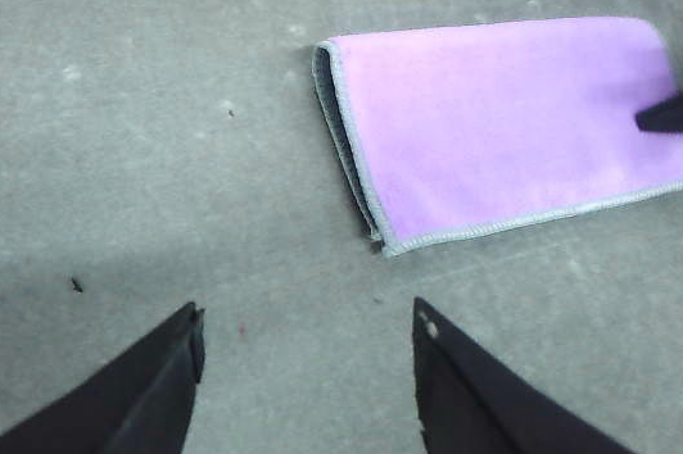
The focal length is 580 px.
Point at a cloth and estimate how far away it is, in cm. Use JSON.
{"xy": [475, 130], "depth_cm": 33.5}
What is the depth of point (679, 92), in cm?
41.0
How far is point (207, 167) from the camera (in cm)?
29.4
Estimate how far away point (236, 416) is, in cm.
25.4
